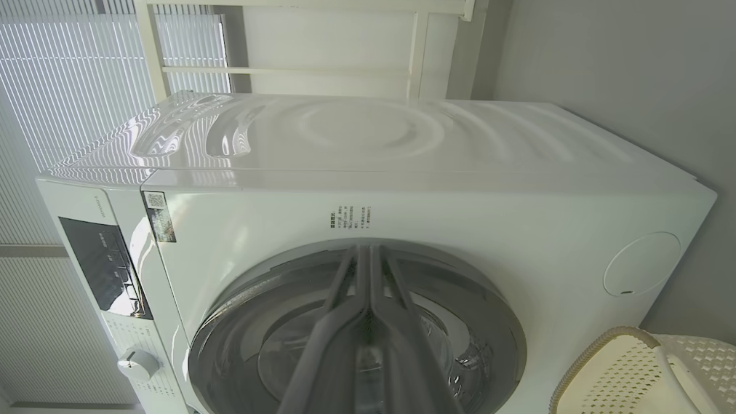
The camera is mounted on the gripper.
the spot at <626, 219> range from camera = 43.1 cm.
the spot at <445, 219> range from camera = 41.1 cm.
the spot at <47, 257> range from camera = 154.0 cm.
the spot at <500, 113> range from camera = 66.4 cm.
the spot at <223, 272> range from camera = 42.4 cm.
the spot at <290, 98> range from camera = 66.6 cm.
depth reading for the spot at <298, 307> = 44.1 cm.
